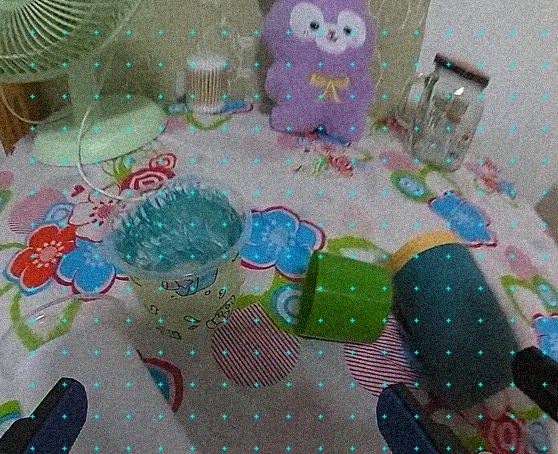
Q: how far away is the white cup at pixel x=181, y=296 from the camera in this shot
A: Approximately 6.4 inches.
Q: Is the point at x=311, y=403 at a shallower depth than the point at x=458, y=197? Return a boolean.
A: True
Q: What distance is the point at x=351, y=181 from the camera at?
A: Approximately 14.2 inches.
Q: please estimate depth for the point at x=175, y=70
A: Approximately 17.6 inches.
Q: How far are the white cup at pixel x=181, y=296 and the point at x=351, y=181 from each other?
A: Approximately 9.7 inches.
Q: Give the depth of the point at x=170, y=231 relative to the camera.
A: Approximately 8.3 inches.
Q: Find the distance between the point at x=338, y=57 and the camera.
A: Approximately 14.5 inches.
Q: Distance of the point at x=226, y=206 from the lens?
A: Approximately 7.6 inches.
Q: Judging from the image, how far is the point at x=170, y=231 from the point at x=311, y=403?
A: Approximately 5.3 inches.
